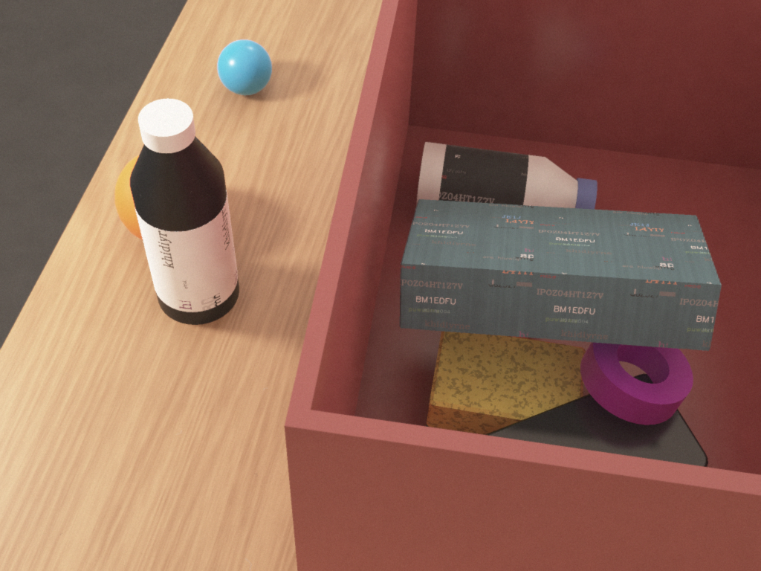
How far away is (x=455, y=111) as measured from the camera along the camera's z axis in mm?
774

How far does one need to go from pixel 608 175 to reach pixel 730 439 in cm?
22.8

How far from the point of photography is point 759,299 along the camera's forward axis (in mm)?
701

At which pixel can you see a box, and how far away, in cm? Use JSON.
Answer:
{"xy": [559, 274], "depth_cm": 53.1}

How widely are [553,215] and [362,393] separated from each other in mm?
165

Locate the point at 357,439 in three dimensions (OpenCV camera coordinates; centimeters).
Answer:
(-0.9, 5.8, 38.5)

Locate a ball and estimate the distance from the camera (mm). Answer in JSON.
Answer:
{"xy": [244, 67], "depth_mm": 778}

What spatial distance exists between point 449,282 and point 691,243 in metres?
0.140

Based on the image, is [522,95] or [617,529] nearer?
[617,529]

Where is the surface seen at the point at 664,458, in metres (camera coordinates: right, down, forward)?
(0.161, 0.098, 0.575)

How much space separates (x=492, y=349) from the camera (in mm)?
626

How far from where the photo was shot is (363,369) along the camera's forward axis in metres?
0.656

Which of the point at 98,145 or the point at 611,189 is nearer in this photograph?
the point at 611,189

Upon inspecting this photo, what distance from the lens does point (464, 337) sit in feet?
2.067

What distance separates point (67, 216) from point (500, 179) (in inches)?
40.23

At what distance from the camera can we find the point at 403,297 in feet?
1.805

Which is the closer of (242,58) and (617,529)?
(617,529)

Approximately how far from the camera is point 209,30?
857mm

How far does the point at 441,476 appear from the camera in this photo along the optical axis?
0.400 metres
